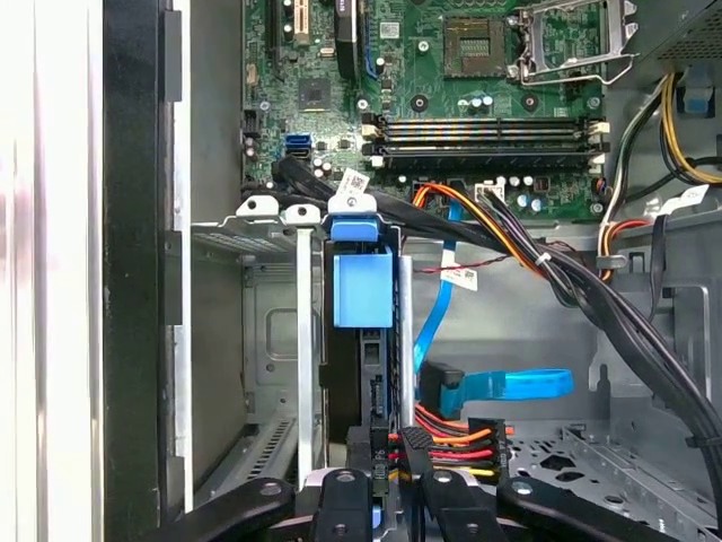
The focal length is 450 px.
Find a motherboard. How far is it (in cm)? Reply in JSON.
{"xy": [402, 93], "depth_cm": 30.3}
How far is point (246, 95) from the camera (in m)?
0.302
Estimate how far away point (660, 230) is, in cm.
23.3
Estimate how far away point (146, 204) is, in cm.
14.5
